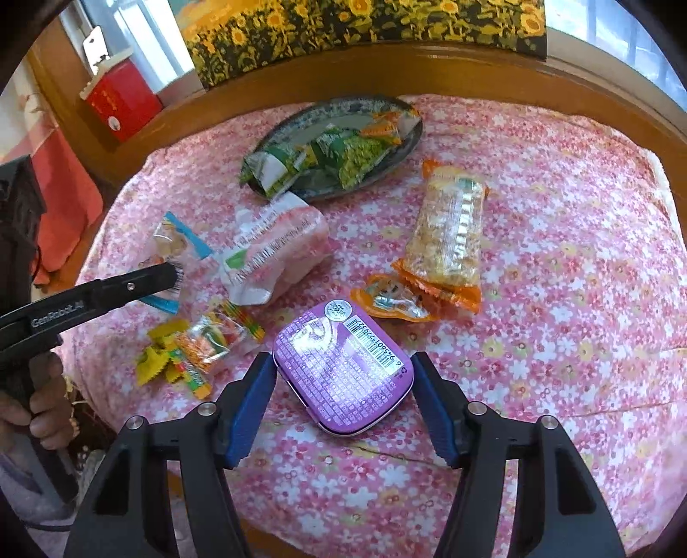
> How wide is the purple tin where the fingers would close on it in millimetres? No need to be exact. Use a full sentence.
The purple tin has a width of 46 mm.
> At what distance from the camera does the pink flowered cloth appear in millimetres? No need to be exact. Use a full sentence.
Relative to the camera, the pink flowered cloth sits at a depth of 115 mm.
